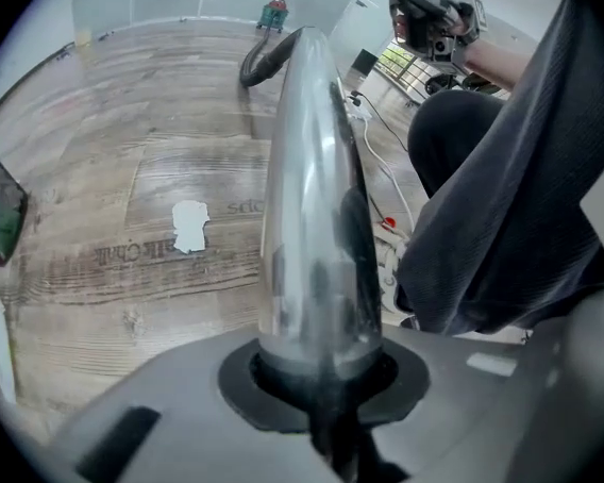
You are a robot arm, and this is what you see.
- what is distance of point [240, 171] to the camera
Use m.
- The camera is 0.278 m from point [240, 171].
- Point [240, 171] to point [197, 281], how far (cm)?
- Approximately 20.3 cm.
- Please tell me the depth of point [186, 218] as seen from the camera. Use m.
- Point [186, 218] sits about 0.220 m away.
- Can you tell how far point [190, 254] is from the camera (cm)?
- 20.8 cm, roughly.
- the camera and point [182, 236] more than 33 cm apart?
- No.
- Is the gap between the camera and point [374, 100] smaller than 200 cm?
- Yes.
